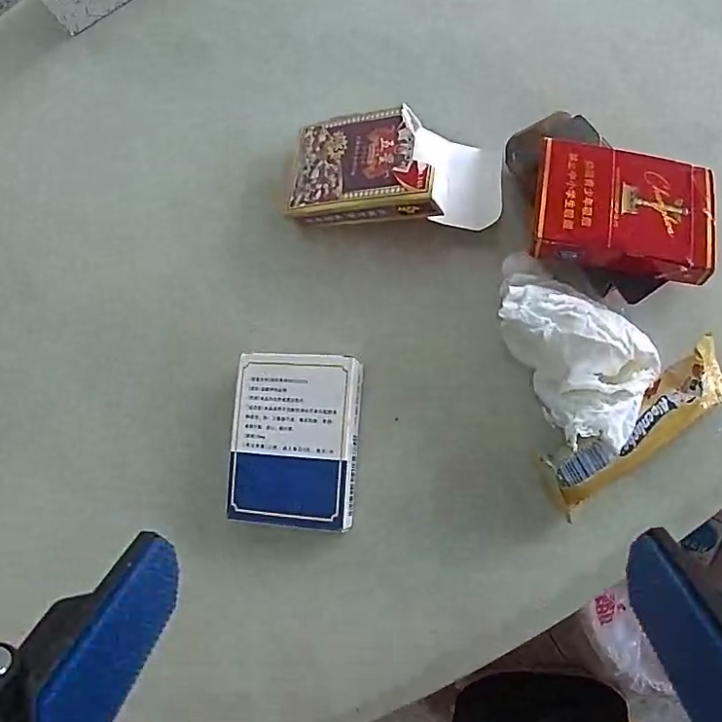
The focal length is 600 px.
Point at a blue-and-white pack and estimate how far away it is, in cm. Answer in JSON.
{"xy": [294, 442], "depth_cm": 28.5}
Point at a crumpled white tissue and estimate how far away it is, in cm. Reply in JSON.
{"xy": [579, 359], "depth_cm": 25.9}
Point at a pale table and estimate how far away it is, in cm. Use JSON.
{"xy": [19, 262], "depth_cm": 35.4}
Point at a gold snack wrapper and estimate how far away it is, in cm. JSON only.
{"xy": [642, 427], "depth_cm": 25.9}
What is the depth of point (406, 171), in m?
0.281
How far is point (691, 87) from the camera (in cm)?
31.5
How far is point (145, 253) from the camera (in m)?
0.339
